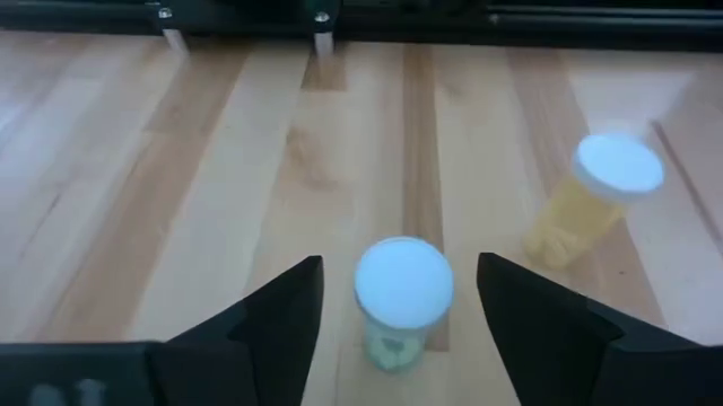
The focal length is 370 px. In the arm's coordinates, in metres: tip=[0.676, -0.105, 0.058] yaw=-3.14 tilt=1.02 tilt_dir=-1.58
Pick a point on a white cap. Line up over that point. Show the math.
White cap: pixel (403, 285)
Going straight down, the gripper lands at: (398, 270)
Gap right in the image ~ 0.000 m
Gap up in the image ~ -0.009 m
Image right, in the arm's axes = (cos(yaw), sin(yaw)) = (cos(-3.14), sin(-3.14)) = (-1.000, -0.002)
Image up, in the arm's axes = (-sin(yaw), cos(yaw)) = (0.002, -1.000)
Move = gap right * image right + gap up * image up = 0.000 * (-1.000, -0.002) + (-0.009) * (0.002, -1.000) = (0.000, 0.009) m
New position = tip + move = (0.676, -0.105) + (0.000, 0.009) = (0.676, -0.096) m
Length of the move = sqrt(0.000**2 + 0.009**2) = 0.009 m
Lined up already (within 0.02 m)? 0.009 < 0.02, so yes
